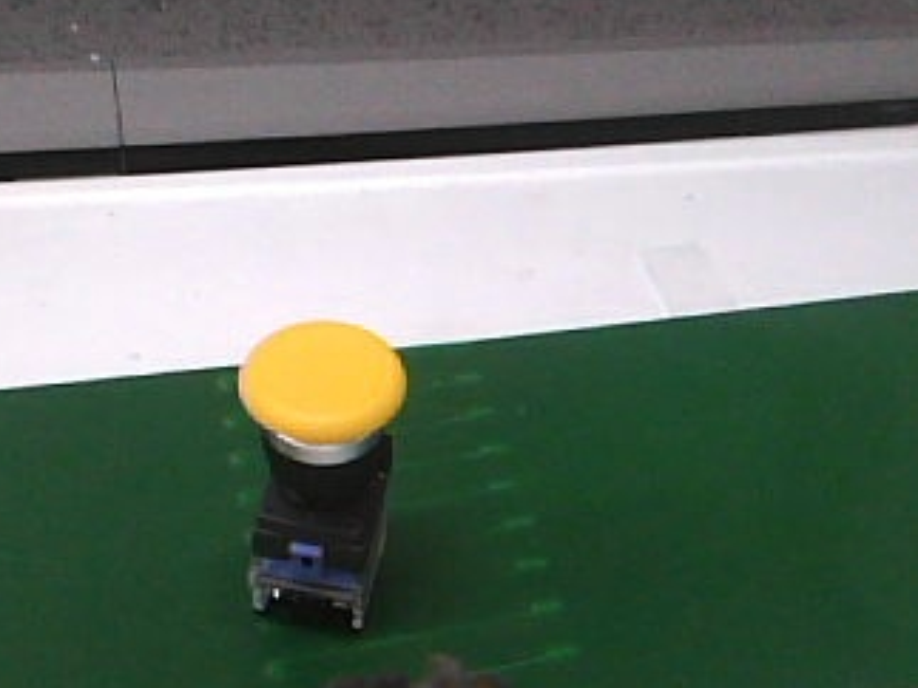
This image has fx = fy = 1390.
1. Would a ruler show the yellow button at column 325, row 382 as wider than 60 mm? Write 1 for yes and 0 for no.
0
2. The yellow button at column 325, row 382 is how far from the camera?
It's roughly 0.313 m from the lens.
